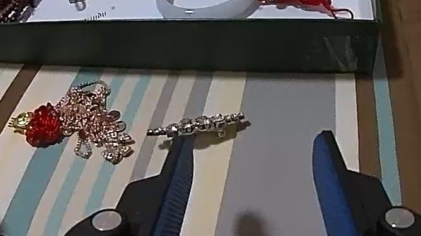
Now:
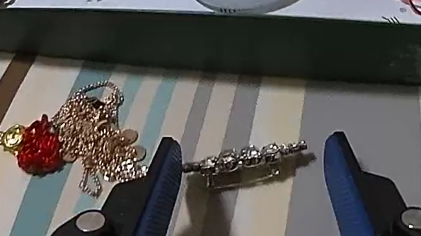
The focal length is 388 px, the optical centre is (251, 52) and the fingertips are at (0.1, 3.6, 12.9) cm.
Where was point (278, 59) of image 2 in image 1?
[227, 59]
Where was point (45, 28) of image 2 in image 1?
[48, 41]
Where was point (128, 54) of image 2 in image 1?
[113, 59]
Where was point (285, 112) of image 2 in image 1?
[230, 93]
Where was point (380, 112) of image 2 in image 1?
[304, 93]
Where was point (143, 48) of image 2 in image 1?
[125, 54]
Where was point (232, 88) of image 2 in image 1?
[192, 79]
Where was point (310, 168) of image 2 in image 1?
[246, 132]
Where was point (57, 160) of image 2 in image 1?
[57, 134]
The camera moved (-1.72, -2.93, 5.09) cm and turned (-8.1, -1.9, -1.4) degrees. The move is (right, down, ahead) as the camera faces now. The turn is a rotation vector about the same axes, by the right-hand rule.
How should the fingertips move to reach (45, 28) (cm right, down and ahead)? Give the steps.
In image 1: (48, 41)
Lens distortion: large, but it has little effect on this depth
Without the rotation = (48, 41) rotated by (8.1, 1.9, 1.4) degrees = (62, -19)
Disparity in y = -19 - 28 = -47 px
Pixels from centre = -19 - 52 = -71 px
Depth = (focal length * move down - pixels from centre * move ahead) / disparity = (388 * (-2.93) - (-71) * 5.09) / (-47) = (-1136.84 - (-361.39)) / (-47) = -775.45 / (-47) = 16.5 cm
Right of the camera ≈ -9.7 cm
Down from the camera ≈ -1.2 cm
Offset = (right, down, depth) - fingertips = (-9.7, -1.2, 16.5) - (0.1, 3.6, 12.9) = (-9.8, -4.8, 3.6) cm
Would closing now pinch that exact spot? no
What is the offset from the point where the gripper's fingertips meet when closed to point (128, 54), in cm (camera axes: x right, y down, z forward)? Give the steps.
In image 1: (113, 59)
Lens distortion: small
Without the rotation = (113, 59) rotated by (8.1, 1.9, 1.4) degrees = (127, 1)
Disparity in y = 1 - 54 = -53 px
Pixels from centre = 1 - 52 = -51 px
Depth = (focal length * move down - pixels from centre * move ahead) / disparity = (388 * (-2.93) - (-51) * 5.09) / (-53) = (-1136.84 - (-259.59)) / (-53) = -877.25 / (-53) = 16.6 cm
Right of the camera = (x - centre x) * depth / focal length = (128 - 251) * 16.6 / 388 = -5.3 cm
Down from the camera = (y - centre y) * depth / focal length = (54 - 52) * 16.6 / 388 = 0.1 cm
Offset = (right, down, depth) - fingertips = (-5.3, 0.1, 16.6) - (0.1, 3.6, 12.9) = (-5.4, -3.5, 3.7) cm
Would closing now pinch that exact spot? no
